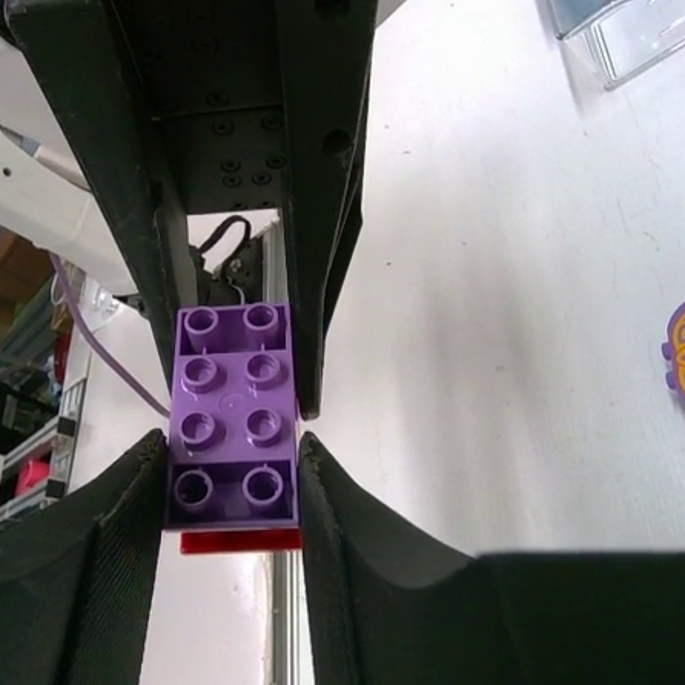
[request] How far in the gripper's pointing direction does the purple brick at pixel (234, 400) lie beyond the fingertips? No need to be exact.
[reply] 1 centimeter
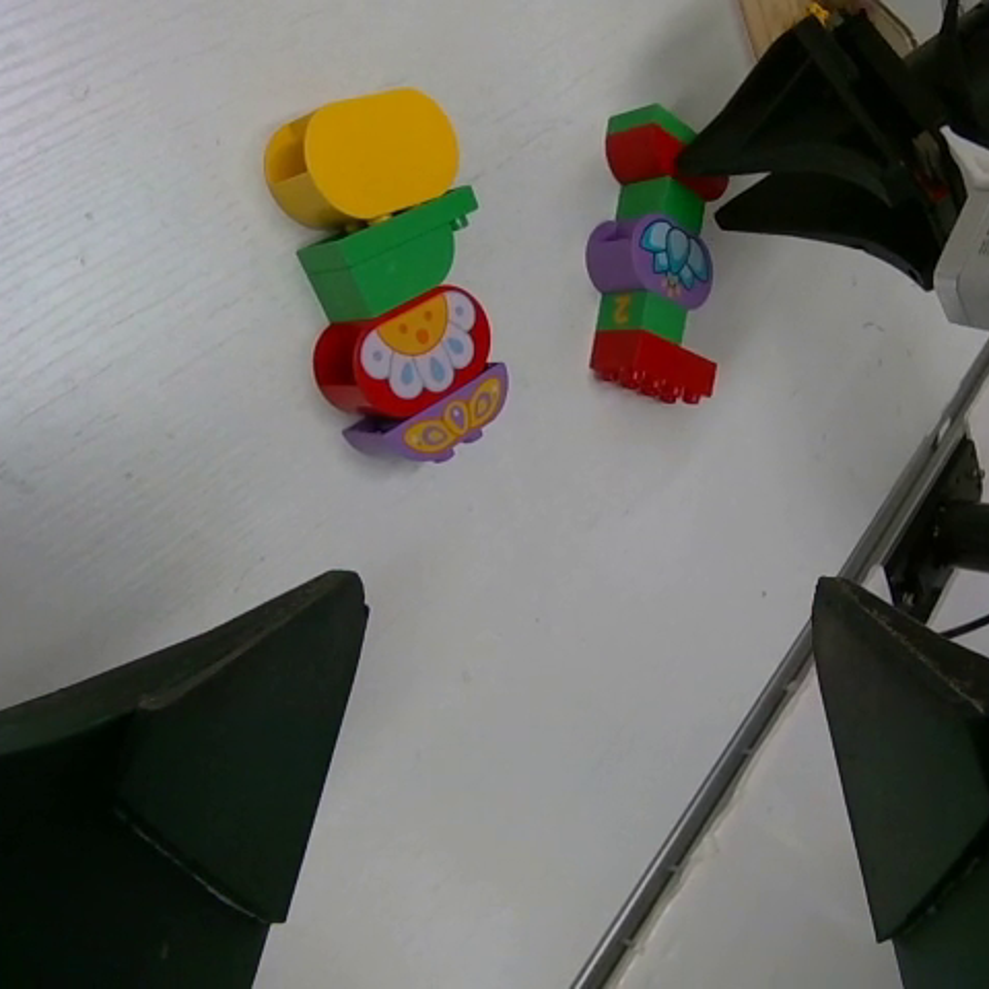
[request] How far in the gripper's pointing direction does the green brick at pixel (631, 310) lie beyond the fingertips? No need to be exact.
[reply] 24 centimeters
